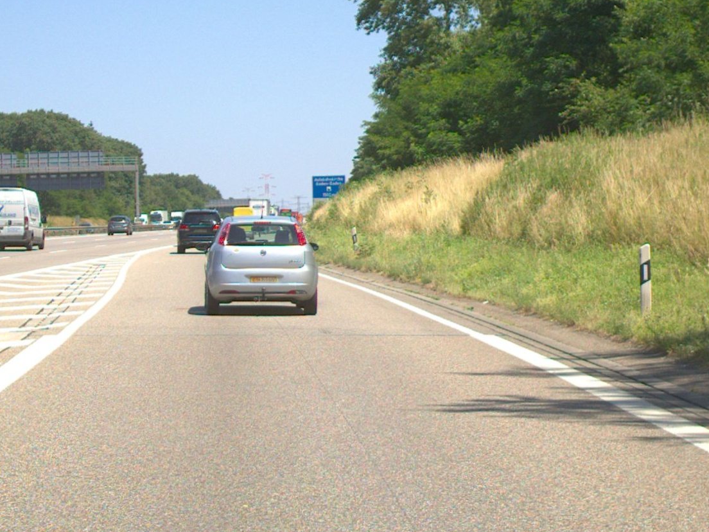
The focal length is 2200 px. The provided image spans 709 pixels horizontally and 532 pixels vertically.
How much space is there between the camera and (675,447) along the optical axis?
1463 cm

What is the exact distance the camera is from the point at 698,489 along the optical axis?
12.4 m

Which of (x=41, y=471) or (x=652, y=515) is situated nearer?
(x=652, y=515)

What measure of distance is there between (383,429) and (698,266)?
50.2ft

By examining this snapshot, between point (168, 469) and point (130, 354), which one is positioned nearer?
point (168, 469)

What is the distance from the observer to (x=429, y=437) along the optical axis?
1520 cm

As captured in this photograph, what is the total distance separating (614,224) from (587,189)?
6946 millimetres

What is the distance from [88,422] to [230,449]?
7.37ft

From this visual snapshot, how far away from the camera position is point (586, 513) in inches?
450

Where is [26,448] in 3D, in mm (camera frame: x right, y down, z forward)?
(-2169, 1196, 14501)

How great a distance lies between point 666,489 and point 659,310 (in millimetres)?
14397

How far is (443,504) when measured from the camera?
11798mm

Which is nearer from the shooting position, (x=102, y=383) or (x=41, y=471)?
(x=41, y=471)

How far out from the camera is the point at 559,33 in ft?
247

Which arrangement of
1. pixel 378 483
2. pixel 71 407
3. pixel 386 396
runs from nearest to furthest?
pixel 378 483 → pixel 71 407 → pixel 386 396

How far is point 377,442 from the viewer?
14924 mm

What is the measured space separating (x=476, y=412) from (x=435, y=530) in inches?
249

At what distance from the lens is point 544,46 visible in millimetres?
76166

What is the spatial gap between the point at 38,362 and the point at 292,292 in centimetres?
909

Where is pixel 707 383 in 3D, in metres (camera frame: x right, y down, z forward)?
(3.13, 1.04, 19.67)

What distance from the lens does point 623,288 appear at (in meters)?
30.5

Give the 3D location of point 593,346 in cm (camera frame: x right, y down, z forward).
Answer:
(274, 92, 2538)

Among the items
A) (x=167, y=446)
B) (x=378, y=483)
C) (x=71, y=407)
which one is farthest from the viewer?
(x=71, y=407)
